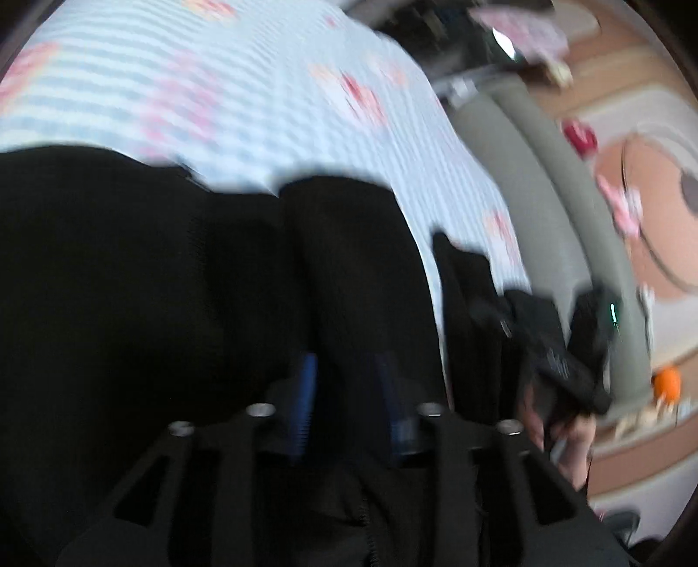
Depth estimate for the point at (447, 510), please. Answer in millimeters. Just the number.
39

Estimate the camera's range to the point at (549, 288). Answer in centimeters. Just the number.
84

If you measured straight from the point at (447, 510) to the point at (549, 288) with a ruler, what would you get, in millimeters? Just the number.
1114

